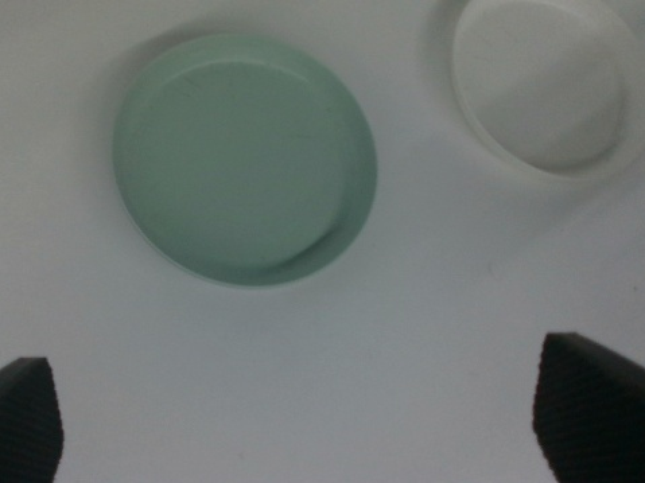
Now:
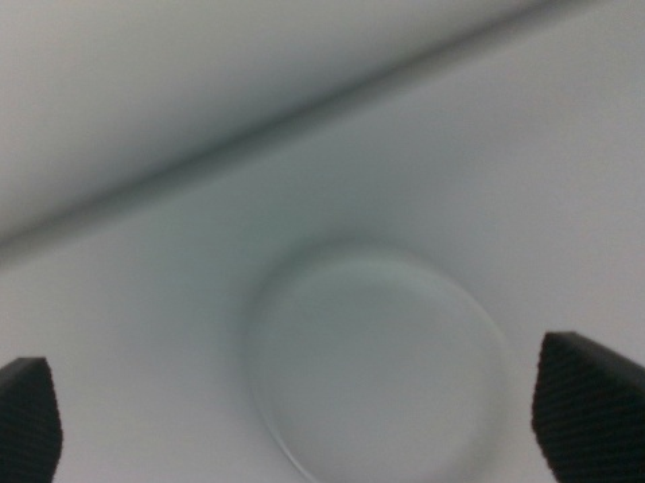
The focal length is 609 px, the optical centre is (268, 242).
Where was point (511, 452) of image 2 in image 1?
[370, 229]
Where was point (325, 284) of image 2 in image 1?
[193, 57]
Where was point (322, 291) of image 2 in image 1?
[190, 64]
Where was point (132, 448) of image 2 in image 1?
out of view
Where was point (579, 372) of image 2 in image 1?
on the gripper
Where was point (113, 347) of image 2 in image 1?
out of view
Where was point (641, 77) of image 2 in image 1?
out of view
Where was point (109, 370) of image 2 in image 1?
out of view
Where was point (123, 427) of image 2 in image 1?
out of view
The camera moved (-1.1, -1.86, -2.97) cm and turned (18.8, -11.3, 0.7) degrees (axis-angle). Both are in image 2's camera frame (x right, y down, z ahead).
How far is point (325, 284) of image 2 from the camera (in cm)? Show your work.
Match in image 1: (193, 57)
Lens distortion: small
With the camera's turn undone = (193, 57) rotated by (-18.8, 11.3, -0.7) degrees = (314, 263)
Shift in y = 263 - 284 = -21 px
Pixels from centre = 263 - 242 = 21 px
Depth = (focal length × move down - pixels from centre × move ahead) / shift = (609 × (-1.86) - 21 × (-2.97)) / (-21) = (-1132.74 - (-62.37)) / (-21) = -1070.37 / (-21) = 51.0 cm
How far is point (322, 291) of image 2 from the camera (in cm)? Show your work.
Match in image 1: (190, 64)
Lens distortion: small
With the camera's turn undone = (190, 64) rotated by (-18.8, 11.3, -0.7) degrees = (311, 270)
Shift in y = 270 - 291 = -21 px
Pixels from centre = 270 - 242 = 28 px
Depth = (focal length × move down - pixels from centre × move ahead) / shift = (609 × (-1.86) - 28 × (-2.97)) / (-21) = (-1132.74 - (-83.16)) / (-21) = -1049.58 / (-21) = 50.0 cm
